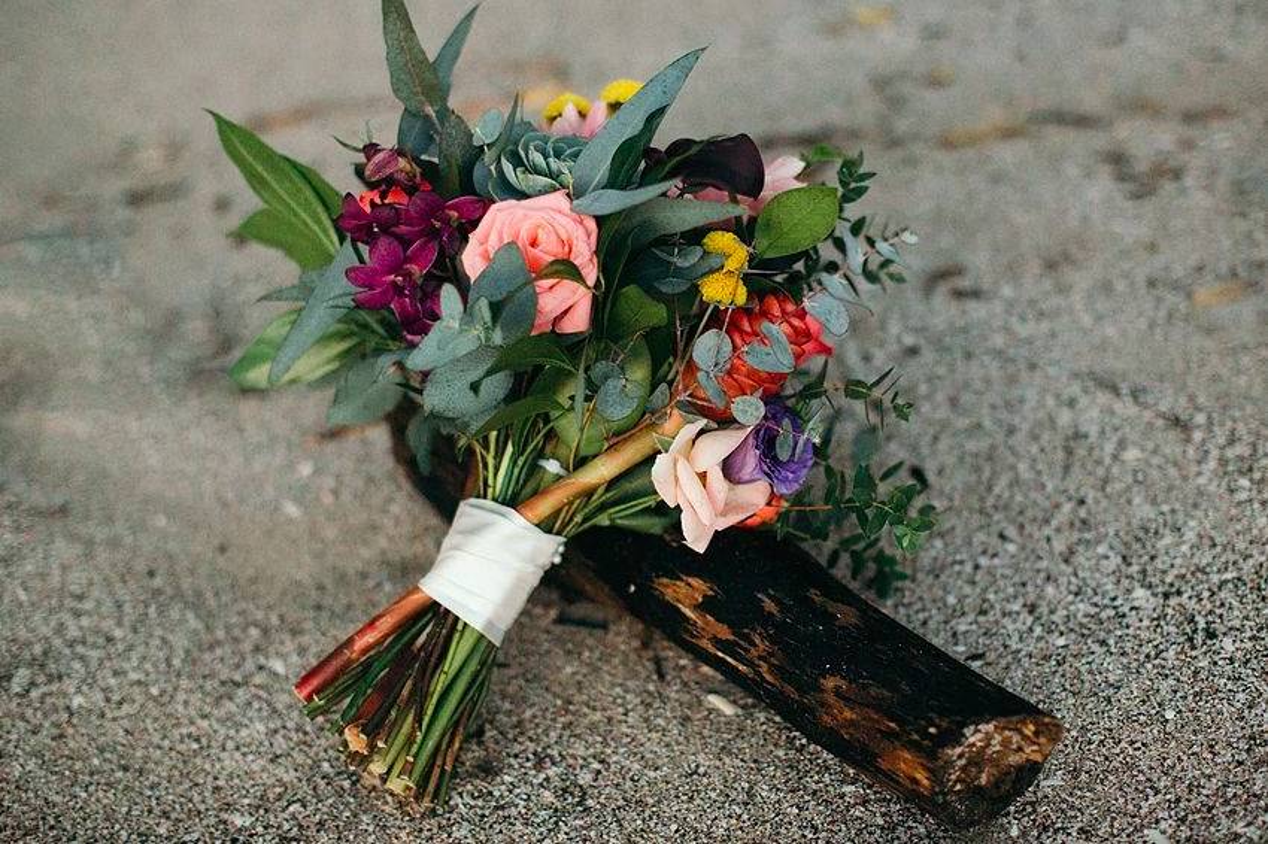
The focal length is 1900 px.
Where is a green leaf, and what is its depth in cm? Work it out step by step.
Pixel: (279, 185)
Edge pixels: (211, 112), (337, 248)
Size in pixels = √((337 - 211)² + (248 - 112)²) = 185 px
Physical size ≈ 9.3 cm
Depth = focal length × physical size / size in pixels = 1900 × 9.3 / 185 = 95.5 cm
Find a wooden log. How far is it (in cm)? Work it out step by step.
Pixel: (815, 656)
Edge pixels: (397, 436), (1036, 776)
Size in pixels = √((1036 - 397)² + (776 - 436)²) = 724 px
Physical size ≈ 33.5 cm
Depth = focal length × physical size / size in pixels = 1900 × 33.5 / 724 = 87.9 cm
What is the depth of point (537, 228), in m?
0.836
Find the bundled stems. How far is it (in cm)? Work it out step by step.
Pixel: (436, 656)
Edge pixels: (349, 761), (672, 412)
Size in pixels = √((672 - 349)² + (761 - 412)²) = 476 px
Physical size ≈ 22.8 cm
Depth = focal length × physical size / size in pixels = 1900 × 22.8 / 476 = 91.0 cm
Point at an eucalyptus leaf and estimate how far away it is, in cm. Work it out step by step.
Pixel: (630, 128)
Edge pixels: (575, 196), (695, 49)
Size in pixels = √((695 - 575)² + (196 - 49)²) = 190 px
Physical size ≈ 8.5 cm
Depth = focal length × physical size / size in pixels = 1900 × 8.5 / 190 = 85.0 cm
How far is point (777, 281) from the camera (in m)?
0.895
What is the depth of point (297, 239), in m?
0.957
